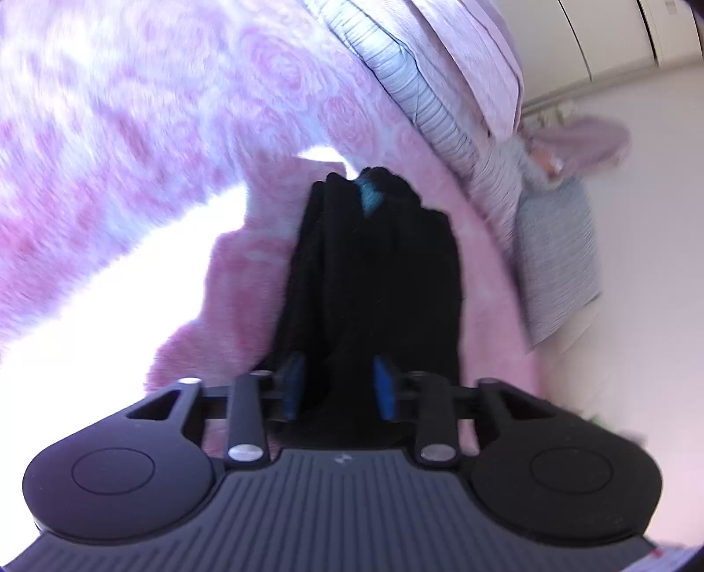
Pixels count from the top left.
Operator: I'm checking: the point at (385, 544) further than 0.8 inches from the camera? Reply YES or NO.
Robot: YES
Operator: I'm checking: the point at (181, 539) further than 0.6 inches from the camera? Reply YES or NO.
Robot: YES
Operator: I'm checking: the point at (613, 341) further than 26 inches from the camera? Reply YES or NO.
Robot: YES
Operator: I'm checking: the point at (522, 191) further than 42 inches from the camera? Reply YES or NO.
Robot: NO
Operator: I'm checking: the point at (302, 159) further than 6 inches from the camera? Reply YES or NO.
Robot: YES
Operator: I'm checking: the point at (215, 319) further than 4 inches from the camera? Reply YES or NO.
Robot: YES
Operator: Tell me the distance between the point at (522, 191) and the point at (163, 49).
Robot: 31.6 inches
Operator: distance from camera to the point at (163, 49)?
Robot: 7.1 inches
